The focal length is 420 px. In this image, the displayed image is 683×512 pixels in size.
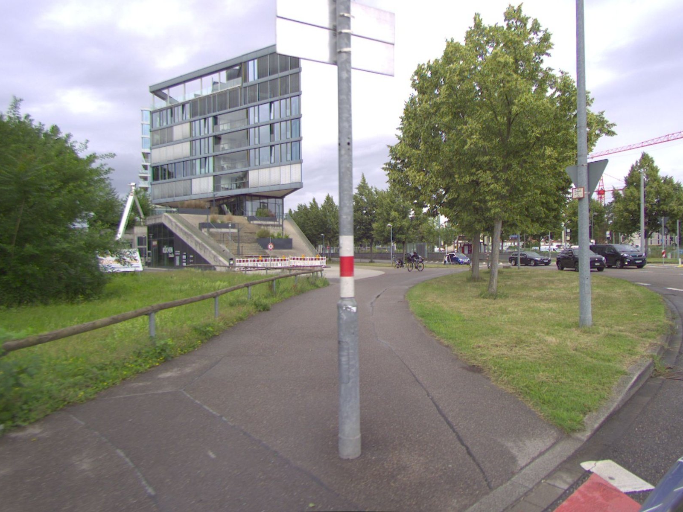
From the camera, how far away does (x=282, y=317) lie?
32.5 ft

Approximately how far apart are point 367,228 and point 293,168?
51.5 feet

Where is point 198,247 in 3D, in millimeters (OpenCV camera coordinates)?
(-14398, -818, 43060)

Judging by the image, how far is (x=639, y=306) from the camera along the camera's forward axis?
979cm

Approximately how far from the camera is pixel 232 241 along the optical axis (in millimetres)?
45913

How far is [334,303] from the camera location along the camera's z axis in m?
12.5

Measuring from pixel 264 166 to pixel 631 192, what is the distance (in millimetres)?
51879

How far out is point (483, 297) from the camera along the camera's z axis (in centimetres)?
1310

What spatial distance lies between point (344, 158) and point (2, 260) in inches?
581

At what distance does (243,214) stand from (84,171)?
45.1m

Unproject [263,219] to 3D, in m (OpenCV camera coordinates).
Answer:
(-10.35, -4.72, 56.57)

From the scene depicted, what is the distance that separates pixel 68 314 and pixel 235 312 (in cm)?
487

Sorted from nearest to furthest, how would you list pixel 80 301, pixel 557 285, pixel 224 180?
pixel 80 301 < pixel 557 285 < pixel 224 180

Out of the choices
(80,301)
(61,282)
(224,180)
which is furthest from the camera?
(224,180)

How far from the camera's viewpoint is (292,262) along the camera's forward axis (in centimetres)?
4121

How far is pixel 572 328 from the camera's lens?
7.77 meters

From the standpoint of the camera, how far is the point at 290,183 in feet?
185

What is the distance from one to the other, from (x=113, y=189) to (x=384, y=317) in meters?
84.6

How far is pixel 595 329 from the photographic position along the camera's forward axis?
7.37 m

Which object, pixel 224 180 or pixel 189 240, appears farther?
pixel 224 180

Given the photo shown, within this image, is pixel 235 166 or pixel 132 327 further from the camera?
pixel 235 166

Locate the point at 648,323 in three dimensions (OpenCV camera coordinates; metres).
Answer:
(5.61, 1.19, 7.63)
